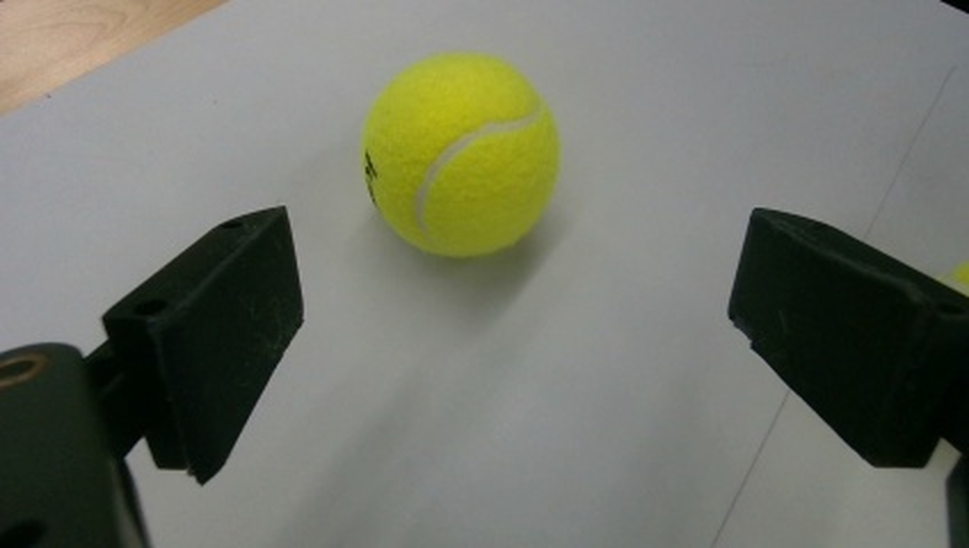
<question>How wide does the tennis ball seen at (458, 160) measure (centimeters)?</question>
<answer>6.0 cm</answer>
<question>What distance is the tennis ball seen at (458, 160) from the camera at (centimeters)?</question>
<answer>13.9 cm</answer>
